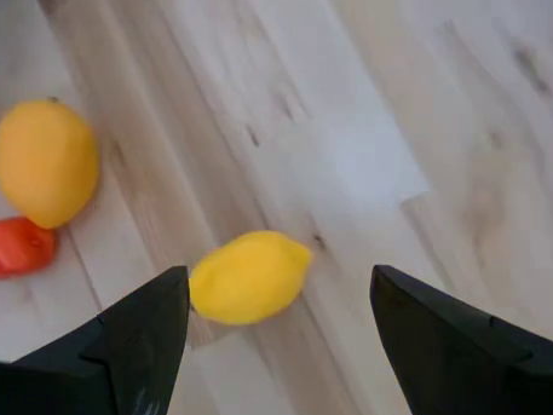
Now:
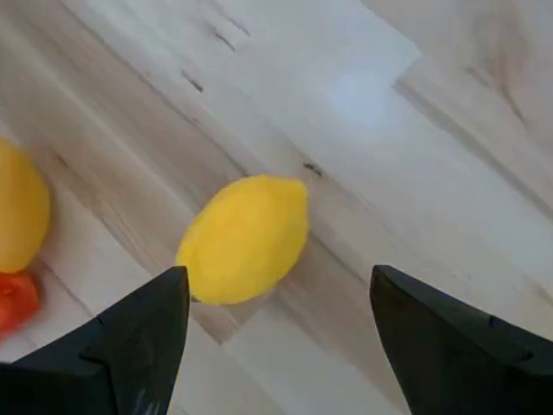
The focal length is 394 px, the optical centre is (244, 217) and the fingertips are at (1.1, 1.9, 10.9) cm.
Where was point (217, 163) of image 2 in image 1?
[246, 207]
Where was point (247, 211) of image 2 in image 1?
[260, 257]
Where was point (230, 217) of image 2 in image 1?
[246, 257]
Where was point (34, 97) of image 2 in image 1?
[117, 93]
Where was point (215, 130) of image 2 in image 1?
[256, 180]
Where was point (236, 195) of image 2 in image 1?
[256, 241]
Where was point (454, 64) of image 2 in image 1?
[451, 209]
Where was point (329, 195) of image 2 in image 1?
[324, 266]
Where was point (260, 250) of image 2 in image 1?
[262, 292]
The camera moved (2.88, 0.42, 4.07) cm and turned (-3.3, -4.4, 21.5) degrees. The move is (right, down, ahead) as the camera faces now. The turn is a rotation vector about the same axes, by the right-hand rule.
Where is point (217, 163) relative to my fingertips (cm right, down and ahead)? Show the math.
Same point in image 1: (246, 207)
Lens distortion: small
With the camera's turn undone = (246, 207) rotated by (3.3, 4.4, -21.5) degrees = (268, 179)
Parallax in x = 268 - 217 = 51 px
Pixels from centre = 268 - 244 = 24 px
Depth = (focal length * move right - pixels from centre * move ahead) / parallax = (394 * 2.88 - 24 * 4.07) / 51 = (1134.72 - 97.68) / 51 = 1037.04 / 51 = 20.3 cm
Right of the camera = (x - centre x) * depth / focal length = (217 - 244) * 20.3 / 394 = -1.4 cm
Down from the camera = (y - centre y) * depth / focal length = (163 - 217) * 20.3 / 394 = -2.8 cm
Offset = (right, down, depth) - fingertips = (-1.4, -2.8, 20.3) - (1.1, 1.9, 10.9) = (-2.5, -4.7, 9.4) cm
Would the fingertips close on that exact spot? no
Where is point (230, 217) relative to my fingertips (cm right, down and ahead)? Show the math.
Same point in image 1: (246, 257)
Lens distortion: small
With the camera's turn undone = (246, 257) rotated by (3.3, 4.4, -21.5) degrees = (286, 226)
Parallax in x = 286 - 230 = 56 px
Pixels from centre = 286 - 244 = 42 px
Depth = (focal length * move right - pixels from centre * move ahead) / parallax = (394 * 2.88 - 42 * 4.07) / 56 = (1134.72 - 170.94) / 56 = 963.78 / 56 = 17.2 cm
Right of the camera = (x - centre x) * depth / focal length = (230 - 244) * 17.2 / 394 = -0.6 cm
Down from the camera = (y - centre y) * depth / focal length = (217 - 217) * 17.2 / 394 = 0.0 cm
Offset = (right, down, depth) - fingertips = (-0.6, 0.0, 17.2) - (1.1, 1.9, 10.9) = (-1.7, -1.9, 6.3) cm
Would the fingertips close on that exact spot? no
